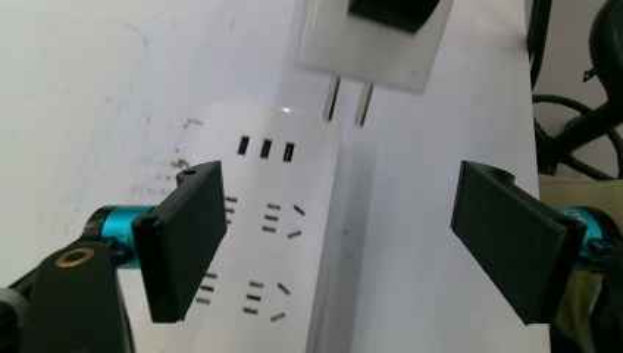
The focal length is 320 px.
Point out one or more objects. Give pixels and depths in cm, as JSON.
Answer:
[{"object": "power strip", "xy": [279, 221], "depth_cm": 17.5}]

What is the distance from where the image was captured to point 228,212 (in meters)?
0.178

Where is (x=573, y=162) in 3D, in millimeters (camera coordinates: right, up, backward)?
(680, 37, -820)

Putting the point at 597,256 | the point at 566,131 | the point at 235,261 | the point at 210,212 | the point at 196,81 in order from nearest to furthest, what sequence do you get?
the point at 597,256
the point at 210,212
the point at 235,261
the point at 196,81
the point at 566,131

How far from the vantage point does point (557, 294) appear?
2.76 inches

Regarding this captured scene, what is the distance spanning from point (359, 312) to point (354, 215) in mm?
58

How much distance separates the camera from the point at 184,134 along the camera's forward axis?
22.9 cm

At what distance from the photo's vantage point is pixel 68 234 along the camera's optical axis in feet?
0.675

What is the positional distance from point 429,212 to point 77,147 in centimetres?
25.0

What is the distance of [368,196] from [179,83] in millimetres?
167

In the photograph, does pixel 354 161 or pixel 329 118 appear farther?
pixel 354 161

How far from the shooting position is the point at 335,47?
0.304ft

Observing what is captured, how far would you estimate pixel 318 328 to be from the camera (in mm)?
182

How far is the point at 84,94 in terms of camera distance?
0.245m

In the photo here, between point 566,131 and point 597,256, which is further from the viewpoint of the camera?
point 566,131

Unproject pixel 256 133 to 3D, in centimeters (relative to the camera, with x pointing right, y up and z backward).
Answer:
(-3.4, 2.7, -19.5)

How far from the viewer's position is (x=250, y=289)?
0.163 meters

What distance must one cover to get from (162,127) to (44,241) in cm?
10.5
